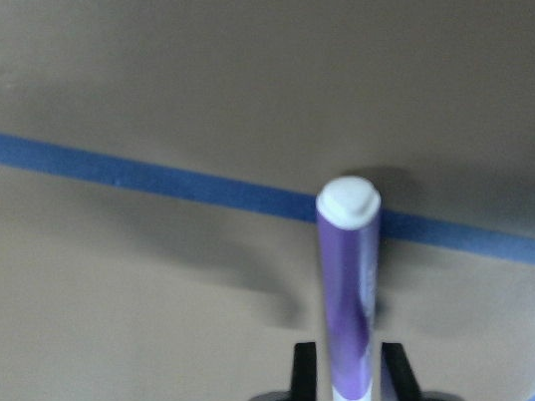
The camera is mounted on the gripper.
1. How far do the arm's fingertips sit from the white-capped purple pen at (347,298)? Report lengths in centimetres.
4.2 cm.
